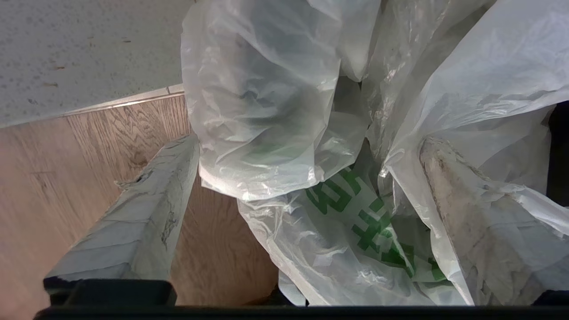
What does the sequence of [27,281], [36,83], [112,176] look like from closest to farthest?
[36,83] < [112,176] < [27,281]

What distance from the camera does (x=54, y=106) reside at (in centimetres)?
24.3

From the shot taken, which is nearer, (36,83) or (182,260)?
(36,83)

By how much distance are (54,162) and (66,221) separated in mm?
189

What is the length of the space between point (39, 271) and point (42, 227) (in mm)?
233

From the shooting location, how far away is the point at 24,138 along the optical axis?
2.338 feet

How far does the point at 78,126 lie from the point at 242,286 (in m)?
0.511

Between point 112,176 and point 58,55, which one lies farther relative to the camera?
point 112,176

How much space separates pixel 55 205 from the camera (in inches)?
30.35

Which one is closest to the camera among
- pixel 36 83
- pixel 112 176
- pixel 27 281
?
pixel 36 83

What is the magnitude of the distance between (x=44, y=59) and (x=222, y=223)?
0.417 meters

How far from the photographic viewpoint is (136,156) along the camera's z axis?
1.972ft

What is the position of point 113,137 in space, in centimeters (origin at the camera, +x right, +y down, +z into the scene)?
(-36.5, -4.8, 60.4)

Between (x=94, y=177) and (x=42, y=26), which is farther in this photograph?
(x=94, y=177)

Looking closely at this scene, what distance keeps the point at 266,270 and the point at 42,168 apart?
2.075 feet

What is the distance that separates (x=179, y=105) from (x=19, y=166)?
0.589m

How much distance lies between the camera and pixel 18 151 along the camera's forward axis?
2.426ft

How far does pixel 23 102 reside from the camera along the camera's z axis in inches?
8.84

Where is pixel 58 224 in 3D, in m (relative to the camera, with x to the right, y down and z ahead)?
(-0.646, 0.182, 0.806)

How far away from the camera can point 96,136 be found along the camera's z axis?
622 mm

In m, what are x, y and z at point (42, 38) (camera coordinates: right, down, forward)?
(-0.200, -0.101, 0.235)

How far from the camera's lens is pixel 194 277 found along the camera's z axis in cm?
70.4

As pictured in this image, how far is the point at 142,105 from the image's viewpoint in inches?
21.46
